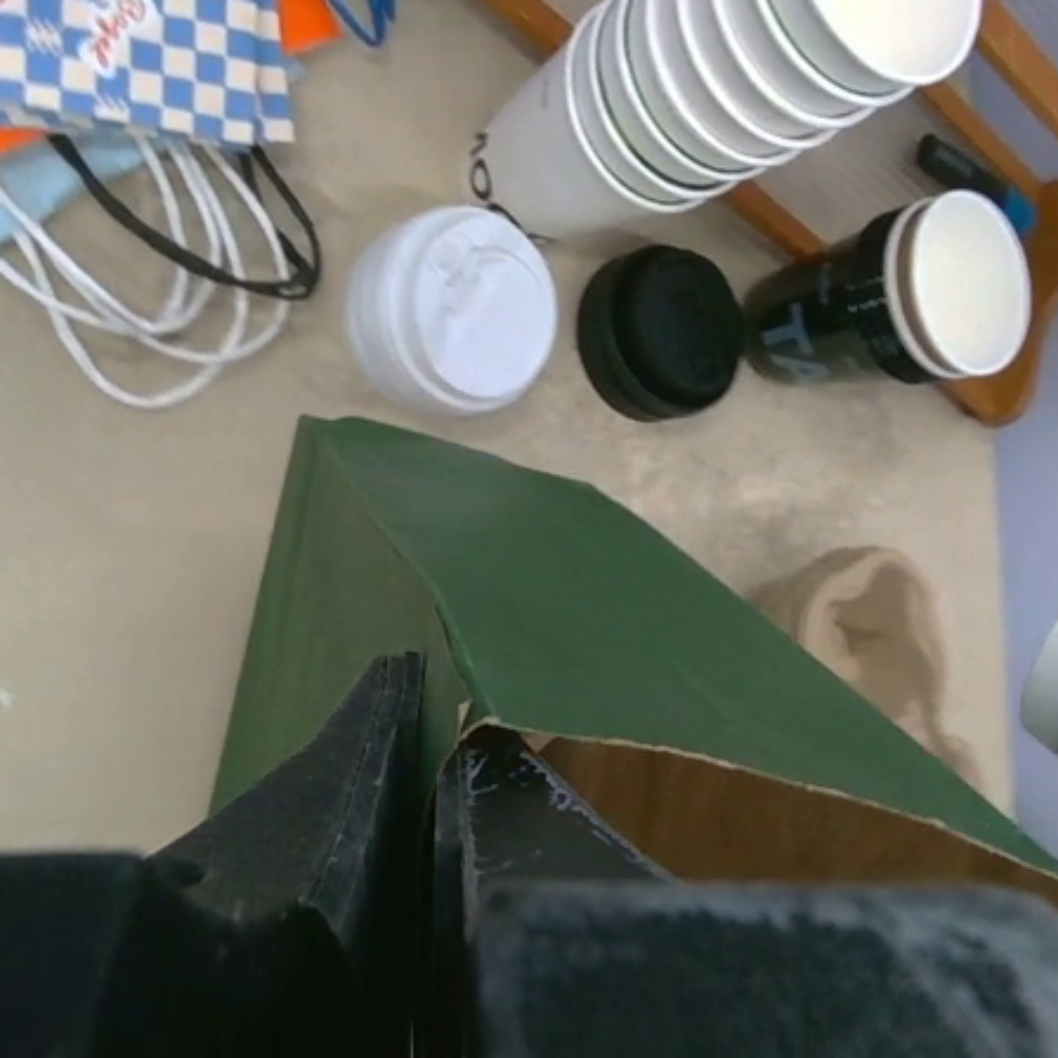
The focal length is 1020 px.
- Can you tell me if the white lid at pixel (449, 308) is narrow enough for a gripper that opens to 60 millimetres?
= nope
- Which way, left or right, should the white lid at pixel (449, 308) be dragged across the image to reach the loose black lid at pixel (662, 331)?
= right
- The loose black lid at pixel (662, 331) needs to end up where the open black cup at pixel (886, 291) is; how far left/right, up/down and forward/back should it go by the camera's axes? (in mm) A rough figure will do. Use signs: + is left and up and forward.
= (-100, 14, -30)
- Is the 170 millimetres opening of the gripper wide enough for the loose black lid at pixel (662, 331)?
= yep
